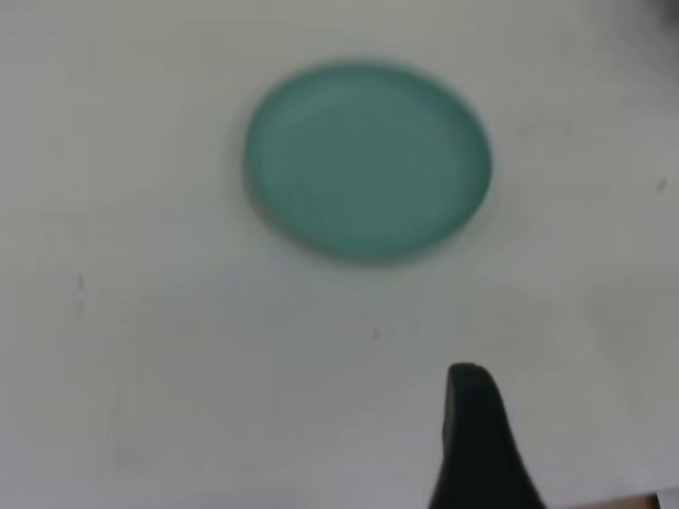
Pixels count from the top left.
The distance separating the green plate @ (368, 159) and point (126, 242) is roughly 7.9 inches.
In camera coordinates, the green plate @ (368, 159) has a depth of 21.0 inches.
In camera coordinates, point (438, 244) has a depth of 19.9 inches.
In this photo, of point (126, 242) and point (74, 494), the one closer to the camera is point (74, 494).
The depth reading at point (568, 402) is 17.9 inches.
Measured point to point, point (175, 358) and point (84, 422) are 2.7 inches apart.
